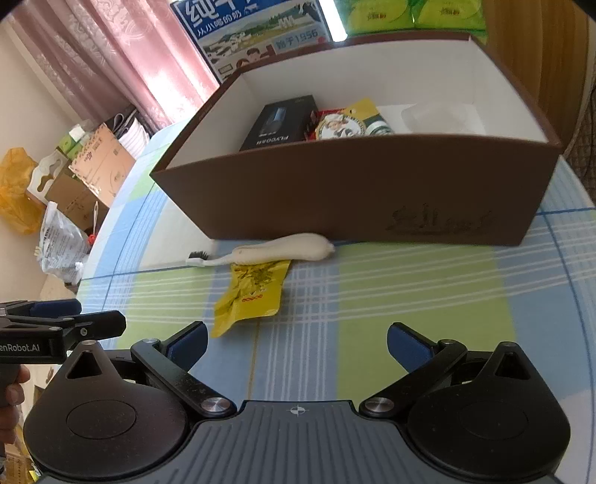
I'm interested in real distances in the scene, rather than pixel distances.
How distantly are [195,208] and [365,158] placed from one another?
0.183 metres

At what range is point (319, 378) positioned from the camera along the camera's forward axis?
20.6 centimetres

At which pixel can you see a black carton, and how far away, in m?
(279, 124), 0.334 m

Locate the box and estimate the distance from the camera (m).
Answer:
(357,194), 0.198 m

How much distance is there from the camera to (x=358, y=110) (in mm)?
323

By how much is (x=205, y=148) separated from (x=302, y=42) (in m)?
0.282

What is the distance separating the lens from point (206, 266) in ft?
1.033

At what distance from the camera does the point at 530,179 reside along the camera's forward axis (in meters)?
0.130

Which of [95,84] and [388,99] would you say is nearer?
[388,99]

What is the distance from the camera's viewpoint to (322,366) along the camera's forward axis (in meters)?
0.210

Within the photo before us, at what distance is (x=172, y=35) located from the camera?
95.8 centimetres

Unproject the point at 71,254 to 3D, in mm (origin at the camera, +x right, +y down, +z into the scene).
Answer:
(-971, -11, 906)

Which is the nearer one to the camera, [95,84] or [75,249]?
[75,249]

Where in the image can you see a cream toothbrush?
(282,251)

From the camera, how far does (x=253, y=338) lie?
0.803ft

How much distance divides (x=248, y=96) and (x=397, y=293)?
352 mm

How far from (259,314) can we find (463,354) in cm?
16.9

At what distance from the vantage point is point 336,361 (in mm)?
208

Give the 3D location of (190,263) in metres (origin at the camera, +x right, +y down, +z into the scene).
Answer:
(-0.129, 0.007, 0.320)

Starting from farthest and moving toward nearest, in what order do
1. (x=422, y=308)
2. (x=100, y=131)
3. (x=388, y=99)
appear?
(x=100, y=131) > (x=388, y=99) > (x=422, y=308)

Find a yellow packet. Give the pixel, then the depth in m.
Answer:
(251, 293), 0.242 m
